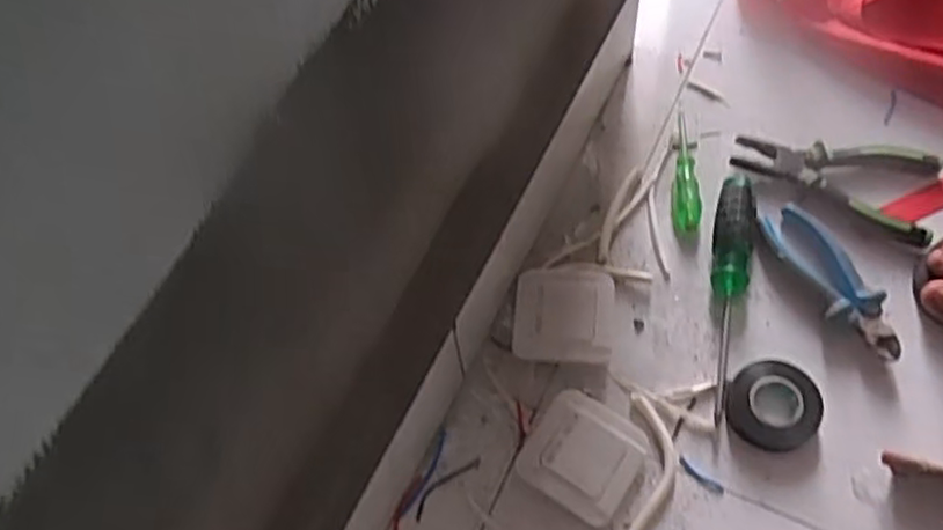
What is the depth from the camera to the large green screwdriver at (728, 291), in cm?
63.8
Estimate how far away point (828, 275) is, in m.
0.628
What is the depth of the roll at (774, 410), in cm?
59.9
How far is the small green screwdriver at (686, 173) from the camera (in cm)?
71.5
